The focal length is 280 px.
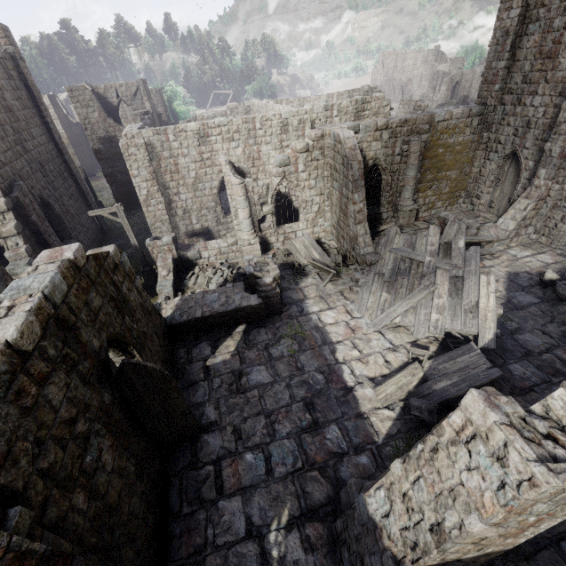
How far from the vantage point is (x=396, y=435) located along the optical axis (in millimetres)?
7997

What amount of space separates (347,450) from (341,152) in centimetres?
1229

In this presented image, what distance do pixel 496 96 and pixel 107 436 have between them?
73.4 ft

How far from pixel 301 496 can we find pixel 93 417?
5162 mm

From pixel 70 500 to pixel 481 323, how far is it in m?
11.6

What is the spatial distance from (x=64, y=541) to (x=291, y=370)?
281 inches

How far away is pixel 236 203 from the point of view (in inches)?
585

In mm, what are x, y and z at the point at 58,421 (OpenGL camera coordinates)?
(-3448, -2123, -4376)

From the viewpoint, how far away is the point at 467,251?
11856mm

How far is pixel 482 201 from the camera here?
59.5ft

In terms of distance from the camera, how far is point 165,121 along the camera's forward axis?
40537 mm

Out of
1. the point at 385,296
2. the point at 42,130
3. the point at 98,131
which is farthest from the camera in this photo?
the point at 98,131

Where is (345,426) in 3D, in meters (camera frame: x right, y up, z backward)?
(1.83, -4.18, -8.34)

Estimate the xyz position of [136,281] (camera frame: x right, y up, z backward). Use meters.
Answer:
(-4.73, 0.07, -9.19)

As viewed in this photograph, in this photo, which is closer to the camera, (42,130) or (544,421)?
(544,421)

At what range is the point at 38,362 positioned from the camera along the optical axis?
14.0ft

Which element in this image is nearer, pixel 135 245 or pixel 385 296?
pixel 385 296

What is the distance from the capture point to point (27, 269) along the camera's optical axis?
5.44 meters

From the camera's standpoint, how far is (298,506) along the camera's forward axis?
6.90 m

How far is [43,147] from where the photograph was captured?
17.7m

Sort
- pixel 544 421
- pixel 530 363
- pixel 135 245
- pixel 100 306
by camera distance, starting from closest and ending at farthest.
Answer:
pixel 544 421, pixel 100 306, pixel 530 363, pixel 135 245

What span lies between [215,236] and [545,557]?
761 inches

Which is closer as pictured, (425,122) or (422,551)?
(422,551)
